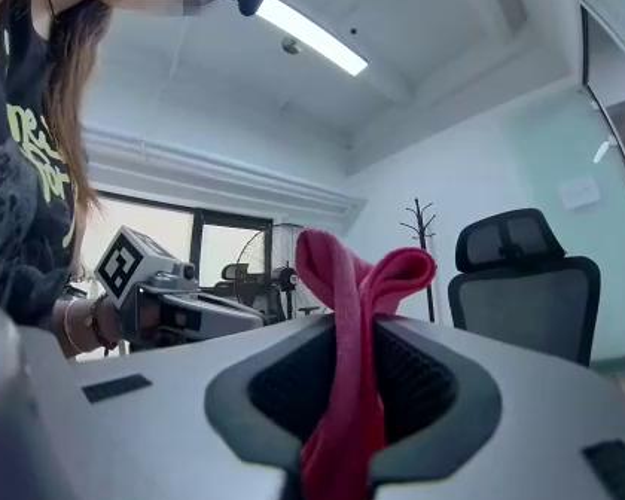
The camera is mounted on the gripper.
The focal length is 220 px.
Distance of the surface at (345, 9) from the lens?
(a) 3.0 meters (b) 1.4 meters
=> (b) 1.4 meters
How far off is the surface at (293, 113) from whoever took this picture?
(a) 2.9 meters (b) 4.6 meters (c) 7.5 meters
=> (a) 2.9 meters
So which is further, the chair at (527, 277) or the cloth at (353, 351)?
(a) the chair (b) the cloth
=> (a) the chair
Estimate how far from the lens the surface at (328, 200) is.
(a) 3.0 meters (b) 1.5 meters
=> (a) 3.0 meters
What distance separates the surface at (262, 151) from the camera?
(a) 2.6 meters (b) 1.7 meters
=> (a) 2.6 meters
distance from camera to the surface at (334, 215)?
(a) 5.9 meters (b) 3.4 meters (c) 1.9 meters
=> (b) 3.4 meters
